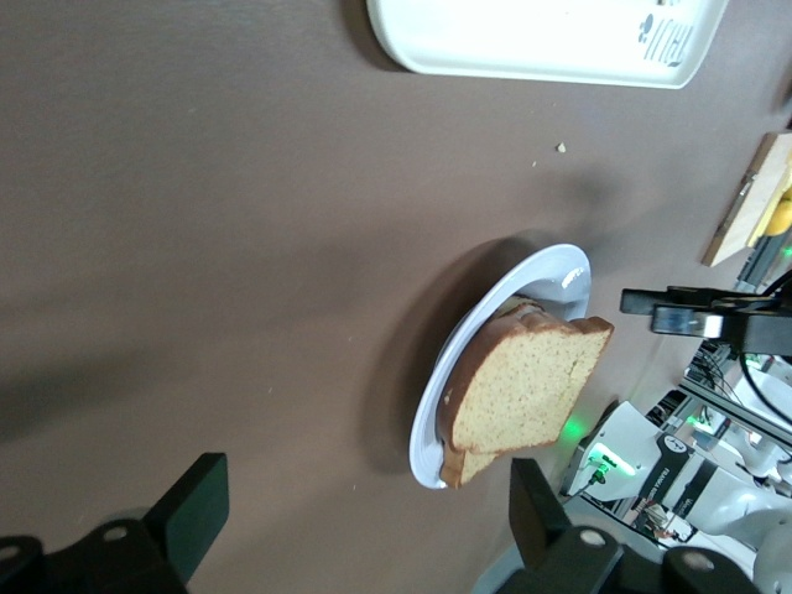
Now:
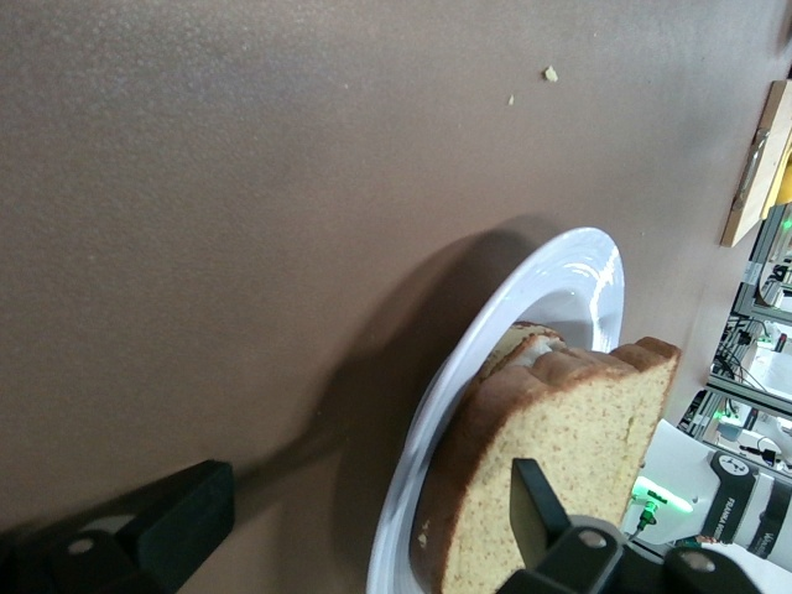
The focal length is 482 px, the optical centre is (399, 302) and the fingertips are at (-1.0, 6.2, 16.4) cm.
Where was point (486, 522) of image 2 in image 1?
[482, 396]
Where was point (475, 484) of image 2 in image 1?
[480, 371]
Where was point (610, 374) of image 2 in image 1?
[563, 330]
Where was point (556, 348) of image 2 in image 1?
[536, 311]
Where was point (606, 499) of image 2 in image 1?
[553, 409]
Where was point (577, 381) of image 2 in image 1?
[543, 329]
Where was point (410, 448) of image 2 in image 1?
[445, 353]
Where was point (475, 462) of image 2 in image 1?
[482, 359]
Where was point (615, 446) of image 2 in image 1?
[562, 376]
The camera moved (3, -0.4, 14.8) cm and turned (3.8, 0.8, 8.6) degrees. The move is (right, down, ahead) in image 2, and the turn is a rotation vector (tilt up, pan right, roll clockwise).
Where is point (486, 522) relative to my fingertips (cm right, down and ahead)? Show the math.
Match in image 1: (482, 396)
Lens distortion: small
Without the rotation = (482, 396) rotated by (-3.8, -0.8, -8.6) degrees = (492, 416)
Parallax in y = 416 - 522 = -106 px
Pixels from centre = 416 - 302 = 114 px
Depth = (focal length * move down - pixels from centre * move ahead) / parallax = (482 * (-0.4) - 114 * 14.8) / (-106) = (-192.8 - 1687.2) / (-106) = -1880 / (-106) = 17.7 cm
Right of the camera = (x - centre x) * depth / focal length = (486 - 399) * 17.7 / 482 = 3.2 cm
Down from the camera = (y - centre y) * depth / focal length = (522 - 302) * 17.7 / 482 = 8.1 cm
Offset = (right, down, depth) - fingertips = (3.2, 8.1, 17.7) - (-1.0, 6.2, 16.4) = (4.2, 1.9, 1.3) cm
Between the fingers? no
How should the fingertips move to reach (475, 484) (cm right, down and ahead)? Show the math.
Match in image 1: (480, 371)
Lens distortion: small
Without the rotation = (480, 371) rotated by (-3.8, -0.8, -8.6) degrees = (486, 391)
Parallax in y = 391 - 484 = -93 px
Pixels from centre = 391 - 302 = 89 px
Depth = (focal length * move down - pixels from centre * move ahead) / parallax = (482 * (-0.4) - 89 * 14.8) / (-93) = (-192.8 - 1317.2) / (-93) = -1510 / (-93) = 16.2 cm
Right of the camera = (x - centre x) * depth / focal length = (475 - 399) * 16.2 / 482 = 2.6 cm
Down from the camera = (y - centre y) * depth / focal length = (484 - 302) * 16.2 / 482 = 6.1 cm
Offset = (right, down, depth) - fingertips = (2.6, 6.1, 16.2) - (-1.0, 6.2, 16.4) = (3.6, -0.1, -0.2) cm
Between the fingers? maybe
